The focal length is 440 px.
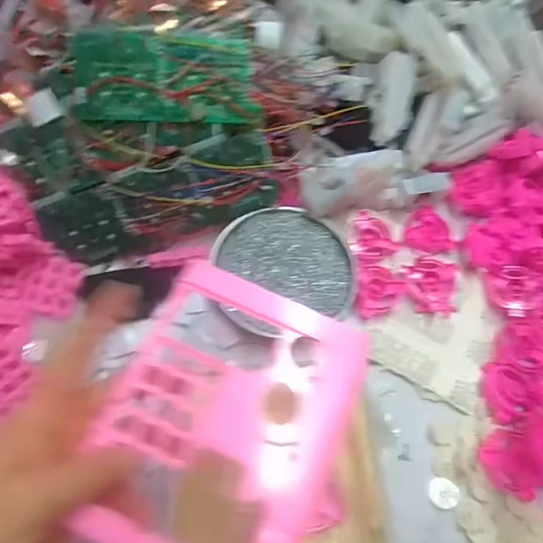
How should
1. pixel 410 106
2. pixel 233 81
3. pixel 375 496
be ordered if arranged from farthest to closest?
pixel 410 106, pixel 233 81, pixel 375 496

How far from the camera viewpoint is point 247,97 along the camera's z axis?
39.1 centimetres

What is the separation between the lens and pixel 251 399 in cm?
25.0

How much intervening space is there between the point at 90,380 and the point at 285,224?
25.5 cm

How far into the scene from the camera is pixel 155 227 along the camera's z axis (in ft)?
1.391

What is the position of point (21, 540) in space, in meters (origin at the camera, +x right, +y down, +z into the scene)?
(-0.116, 0.124, 0.204)

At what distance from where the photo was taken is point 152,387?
0.840 ft

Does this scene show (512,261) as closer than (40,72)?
No

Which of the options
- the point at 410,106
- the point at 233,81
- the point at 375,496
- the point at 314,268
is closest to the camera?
the point at 375,496

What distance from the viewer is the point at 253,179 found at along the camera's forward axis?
0.422m

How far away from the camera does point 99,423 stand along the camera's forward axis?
0.803 ft

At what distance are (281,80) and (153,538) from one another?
36.3 centimetres

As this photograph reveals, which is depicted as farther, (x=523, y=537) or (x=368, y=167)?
(x=368, y=167)

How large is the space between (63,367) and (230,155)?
0.239 m

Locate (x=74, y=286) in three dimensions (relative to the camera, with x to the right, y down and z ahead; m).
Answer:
(-0.181, 0.013, 0.404)

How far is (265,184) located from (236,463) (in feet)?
0.876

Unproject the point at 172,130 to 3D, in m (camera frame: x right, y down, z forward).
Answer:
(-0.087, -0.124, 0.386)

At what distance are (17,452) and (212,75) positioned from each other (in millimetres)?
311

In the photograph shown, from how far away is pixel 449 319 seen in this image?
1.405 ft

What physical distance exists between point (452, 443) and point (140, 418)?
0.272m

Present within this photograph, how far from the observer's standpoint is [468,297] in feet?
1.433

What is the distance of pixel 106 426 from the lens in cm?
24.5

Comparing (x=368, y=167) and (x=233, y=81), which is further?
(x=368, y=167)
